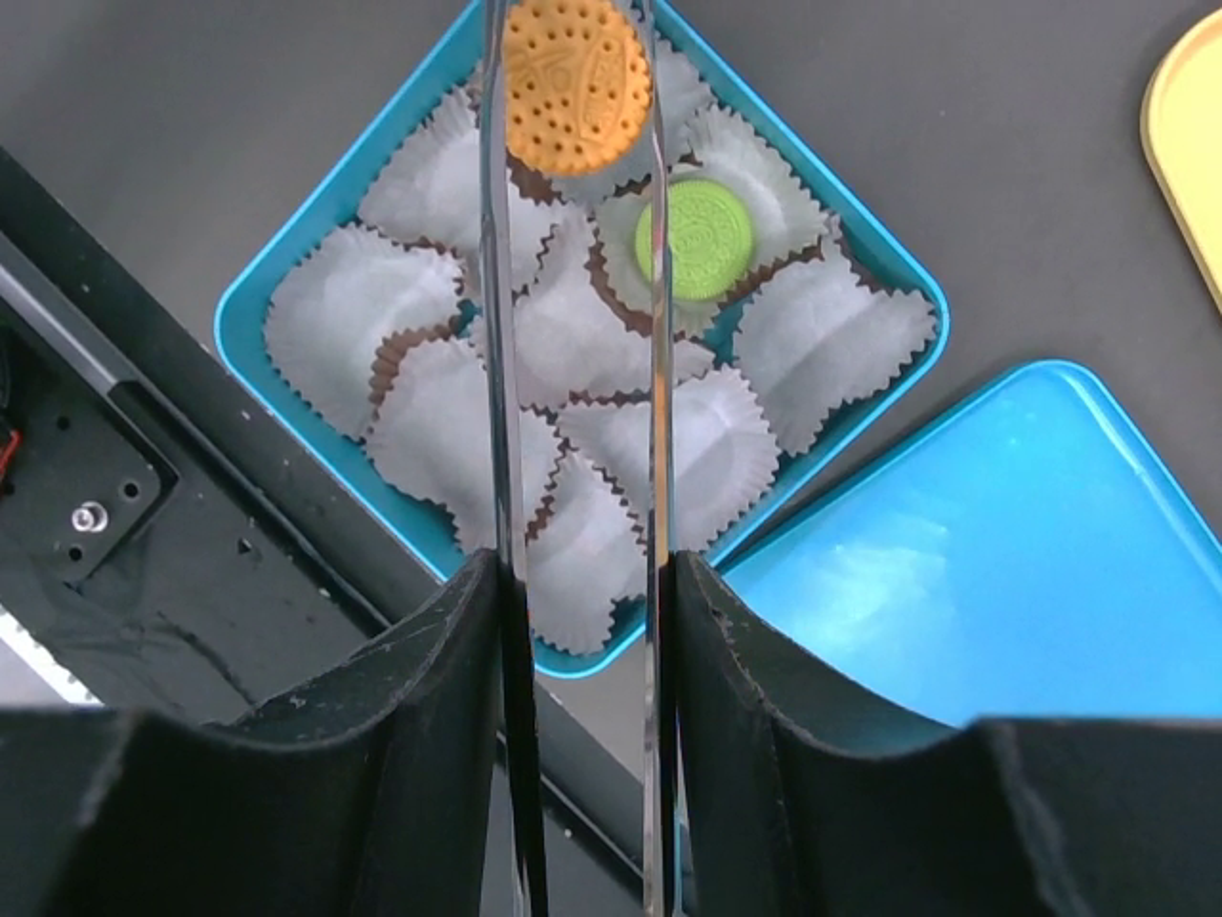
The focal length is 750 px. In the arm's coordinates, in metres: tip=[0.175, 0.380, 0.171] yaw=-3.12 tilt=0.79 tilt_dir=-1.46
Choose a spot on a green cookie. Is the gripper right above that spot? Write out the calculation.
Green cookie: at (699, 235)
Going straight down, the gripper lands at: (628, 491)
Offset right in the picture ≈ 0.024 m
Offset up in the picture ≈ 0.092 m
Picture right, in the arm's axes = (cos(yaw), sin(yaw)) = (cos(-3.12), sin(-3.12)) = (-1.000, -0.022)
Picture up, in the arm's axes = (-sin(yaw), cos(yaw)) = (0.022, -1.000)
Move = offset right × picture right + offset up × picture up = 0.024 × (-1.000, -0.022) + 0.092 × (0.022, -1.000) = (-0.022, -0.093) m
New position = tip + move = (0.175, 0.380) + (-0.022, -0.093) = (0.153, 0.287) m
Length of the move = √((-0.022)² + (-0.093)²) = 0.096 m
Lined up (within 0.02 m)? 0.096 ≥ 0.02, so no
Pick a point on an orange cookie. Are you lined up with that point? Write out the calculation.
Orange cookie: at (573, 79)
Going straight down, the gripper lands at: (628, 491)
Offset right in the picture ≈ -0.011 m
Offset up in the picture ≈ 0.116 m
Picture right, in the arm's axes = (cos(yaw), sin(yaw)) = (cos(-3.12), sin(-3.12)) = (-1.000, -0.022)
Picture up, in the arm's axes = (-sin(yaw), cos(yaw)) = (0.022, -1.000)
Move = offset right × picture right + offset up × picture up = -0.011 × (-1.000, -0.022) + 0.116 × (0.022, -1.000) = (0.014, -0.116) m
New position = tip + move = (0.175, 0.380) + (0.014, -0.116) = (0.189, 0.264) m
Length of the move = √(0.014² + (-0.116)²) = 0.117 m
Lined up (within 0.02 m)? 0.117 ≥ 0.02, so no
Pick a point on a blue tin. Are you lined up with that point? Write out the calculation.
Blue tin: at (249, 306)
Going straight down, the gripper lands at: (628, 491)
Offset right in the picture ≈ -0.133 m
Offset up in the picture ≈ 0.065 m
Picture right, in the arm's axes = (cos(yaw), sin(yaw)) = (cos(-3.12), sin(-3.12)) = (-1.000, -0.022)
Picture up, in the arm's axes = (-sin(yaw), cos(yaw)) = (0.022, -1.000)
Move = offset right × picture right + offset up × picture up = -0.133 × (-1.000, -0.022) + 0.065 × (0.022, -1.000) = (0.134, -0.062) m
New position = tip + move = (0.175, 0.380) + (0.134, -0.062) = (0.309, 0.318) m
Length of the move = √(0.134² + (-0.062)²) = 0.148 m
Lined up (within 0.02 m)? 0.148 ≥ 0.02, so no
